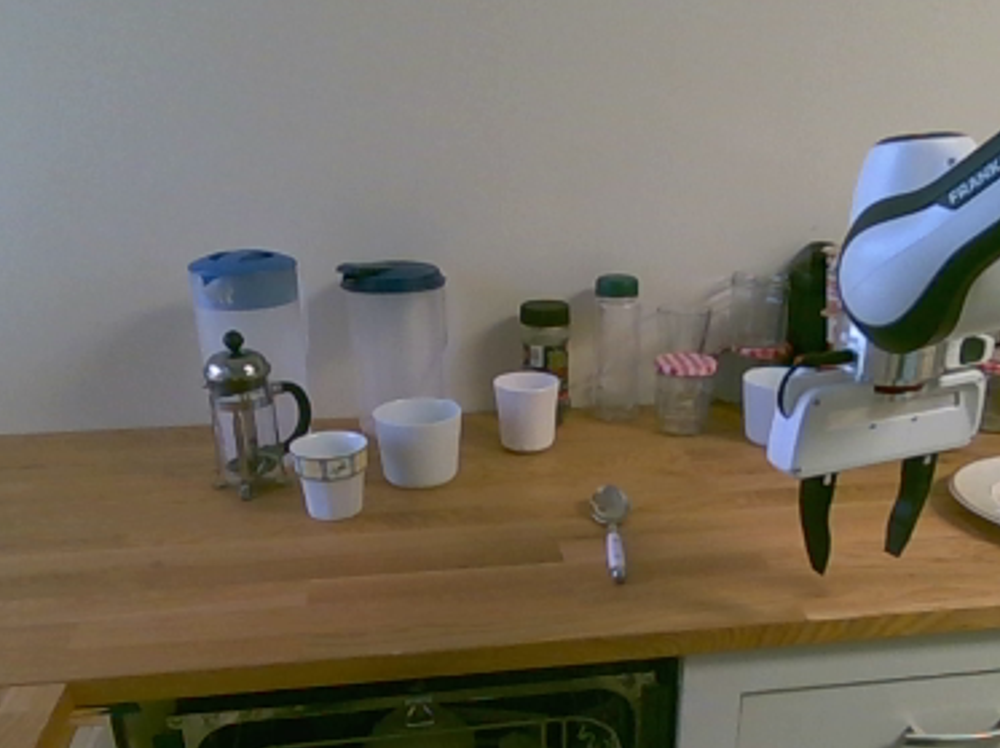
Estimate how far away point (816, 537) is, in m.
0.900
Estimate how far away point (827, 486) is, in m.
0.875
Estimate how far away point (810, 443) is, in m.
0.841
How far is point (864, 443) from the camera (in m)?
0.865
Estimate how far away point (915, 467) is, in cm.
91.1
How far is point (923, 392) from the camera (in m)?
0.871
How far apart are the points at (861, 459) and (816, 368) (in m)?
0.091
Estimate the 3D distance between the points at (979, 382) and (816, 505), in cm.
16.8
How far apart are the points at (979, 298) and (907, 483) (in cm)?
26.1
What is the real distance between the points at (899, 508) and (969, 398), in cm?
11.0
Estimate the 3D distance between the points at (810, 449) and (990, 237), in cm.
24.2
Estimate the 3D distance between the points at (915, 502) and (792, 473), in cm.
14.9
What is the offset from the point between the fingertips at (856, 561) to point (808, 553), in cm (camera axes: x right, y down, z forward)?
-4.7, -0.7, -2.0
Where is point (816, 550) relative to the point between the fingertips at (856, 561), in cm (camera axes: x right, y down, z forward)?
-4.3, -1.0, -3.3
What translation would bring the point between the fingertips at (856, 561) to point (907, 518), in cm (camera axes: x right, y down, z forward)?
4.2, -3.7, -0.9
